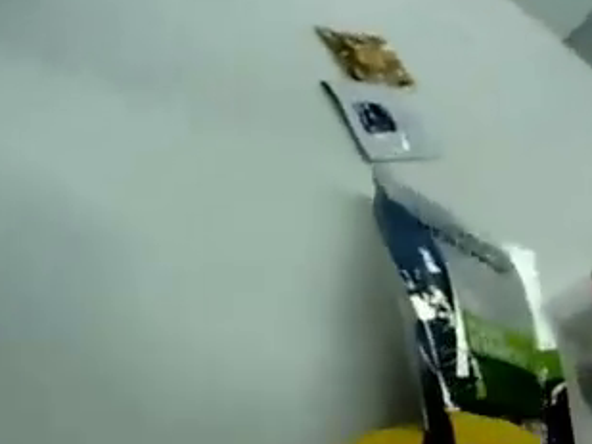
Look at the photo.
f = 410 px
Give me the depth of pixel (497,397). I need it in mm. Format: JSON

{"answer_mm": 124}

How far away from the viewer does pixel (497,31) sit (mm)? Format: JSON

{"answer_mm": 513}

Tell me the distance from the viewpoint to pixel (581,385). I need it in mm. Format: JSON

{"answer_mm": 160}

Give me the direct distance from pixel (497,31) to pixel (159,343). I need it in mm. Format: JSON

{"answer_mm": 612}

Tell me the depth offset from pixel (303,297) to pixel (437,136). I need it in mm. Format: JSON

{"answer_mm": 101}

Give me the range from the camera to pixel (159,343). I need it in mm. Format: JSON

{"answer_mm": 116}

